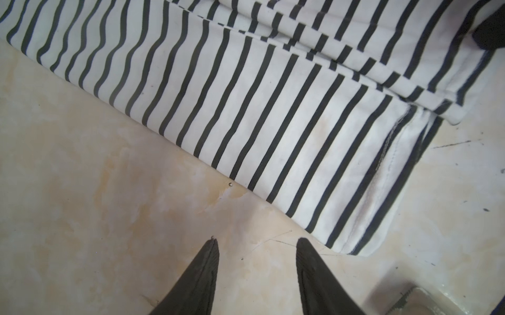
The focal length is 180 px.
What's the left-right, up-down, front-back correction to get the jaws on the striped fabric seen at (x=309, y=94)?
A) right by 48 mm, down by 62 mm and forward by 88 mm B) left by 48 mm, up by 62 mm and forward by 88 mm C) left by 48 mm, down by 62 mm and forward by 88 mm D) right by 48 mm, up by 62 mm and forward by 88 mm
D)
